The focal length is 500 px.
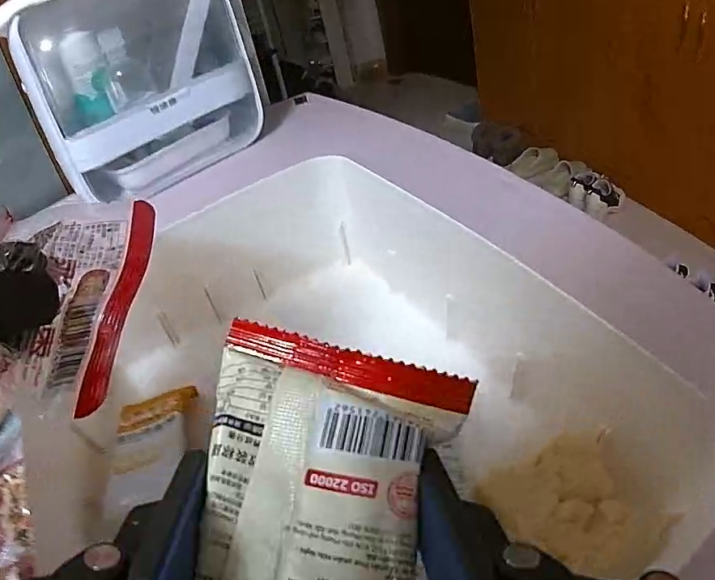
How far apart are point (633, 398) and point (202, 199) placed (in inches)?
18.79

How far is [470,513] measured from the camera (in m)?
0.091

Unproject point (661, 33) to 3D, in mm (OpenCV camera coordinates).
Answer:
(1003, -850, 1233)

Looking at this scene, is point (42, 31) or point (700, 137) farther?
point (700, 137)

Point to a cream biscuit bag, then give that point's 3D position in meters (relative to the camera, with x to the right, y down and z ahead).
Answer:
[317, 487], at (-0.009, 0.045, 0.107)

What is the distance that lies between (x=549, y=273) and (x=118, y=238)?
0.296 m

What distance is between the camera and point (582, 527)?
17.8cm

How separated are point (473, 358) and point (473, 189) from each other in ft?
0.704

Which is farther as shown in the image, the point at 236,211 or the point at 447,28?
the point at 447,28

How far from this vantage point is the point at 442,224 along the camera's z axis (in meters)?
0.268

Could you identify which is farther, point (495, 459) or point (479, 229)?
point (479, 229)

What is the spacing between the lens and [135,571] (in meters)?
0.067

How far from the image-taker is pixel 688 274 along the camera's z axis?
1.337m

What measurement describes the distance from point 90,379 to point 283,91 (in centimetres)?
255.2

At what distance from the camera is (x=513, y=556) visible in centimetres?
7.4

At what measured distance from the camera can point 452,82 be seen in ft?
9.533

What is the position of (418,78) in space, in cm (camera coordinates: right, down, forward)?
(42.5, -141.5, 308.1)

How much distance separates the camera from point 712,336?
0.279m
